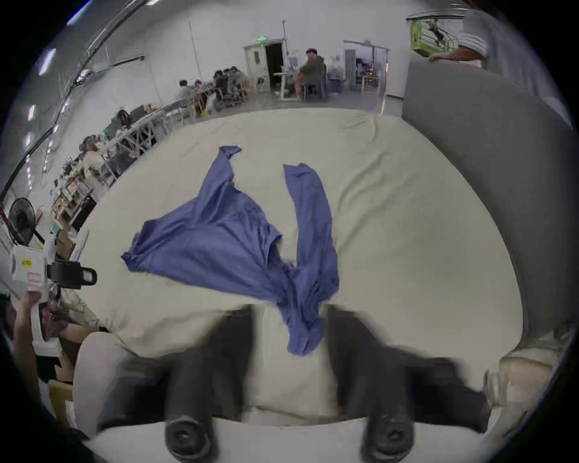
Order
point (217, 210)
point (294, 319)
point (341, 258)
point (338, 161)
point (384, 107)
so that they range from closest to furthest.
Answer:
point (294, 319) → point (341, 258) → point (217, 210) → point (338, 161) → point (384, 107)

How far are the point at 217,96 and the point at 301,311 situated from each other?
5161 millimetres

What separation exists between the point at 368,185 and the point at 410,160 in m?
0.295

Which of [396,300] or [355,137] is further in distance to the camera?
[355,137]

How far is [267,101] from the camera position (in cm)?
359.0

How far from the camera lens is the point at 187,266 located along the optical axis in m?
0.315

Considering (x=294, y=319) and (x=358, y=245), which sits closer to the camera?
(x=294, y=319)

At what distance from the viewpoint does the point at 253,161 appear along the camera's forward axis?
55.2 centimetres

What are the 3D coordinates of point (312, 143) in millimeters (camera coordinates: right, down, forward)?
(89, -345, 609)

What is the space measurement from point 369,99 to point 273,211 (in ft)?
18.628

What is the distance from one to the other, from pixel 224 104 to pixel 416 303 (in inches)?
208.26

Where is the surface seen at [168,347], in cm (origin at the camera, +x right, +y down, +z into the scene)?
(-22.0, 21.0, 21.2)

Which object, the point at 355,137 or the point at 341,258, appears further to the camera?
the point at 355,137

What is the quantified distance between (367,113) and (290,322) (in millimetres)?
1283

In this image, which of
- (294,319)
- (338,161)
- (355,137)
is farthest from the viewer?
(355,137)

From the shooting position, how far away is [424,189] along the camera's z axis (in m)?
0.409

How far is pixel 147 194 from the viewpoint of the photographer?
0.526 metres

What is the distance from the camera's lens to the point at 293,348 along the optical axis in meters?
0.219

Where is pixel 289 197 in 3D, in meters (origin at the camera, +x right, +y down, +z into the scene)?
(-0.001, -0.086, 0.422)

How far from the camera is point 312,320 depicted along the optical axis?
242 millimetres

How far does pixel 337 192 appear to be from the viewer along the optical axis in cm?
42.0

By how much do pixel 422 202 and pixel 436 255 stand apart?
0.169 m

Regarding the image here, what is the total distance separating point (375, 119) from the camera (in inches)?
32.74
